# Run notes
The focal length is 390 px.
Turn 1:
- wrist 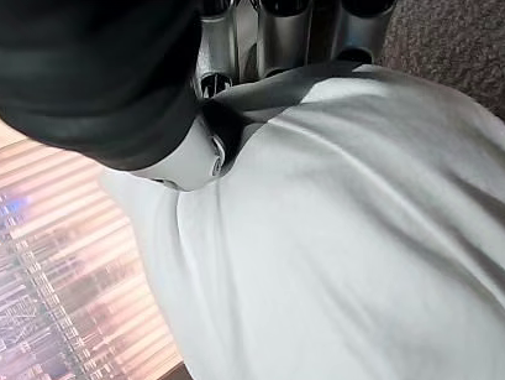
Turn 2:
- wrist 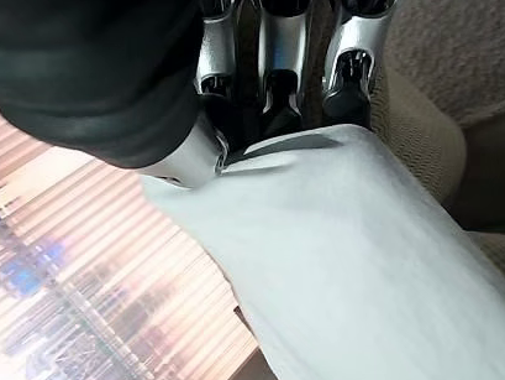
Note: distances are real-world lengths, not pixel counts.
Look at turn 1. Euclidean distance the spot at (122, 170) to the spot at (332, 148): 4.7cm.
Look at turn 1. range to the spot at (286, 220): 8.8cm.
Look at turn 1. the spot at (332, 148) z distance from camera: 8.9cm.
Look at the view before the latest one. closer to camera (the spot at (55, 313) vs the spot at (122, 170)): The spot at (122, 170).
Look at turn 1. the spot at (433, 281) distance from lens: 8.1cm.
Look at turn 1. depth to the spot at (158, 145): 7.9cm.
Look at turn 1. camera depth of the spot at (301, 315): 8.7cm.
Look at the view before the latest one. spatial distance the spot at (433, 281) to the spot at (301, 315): 2.8cm.
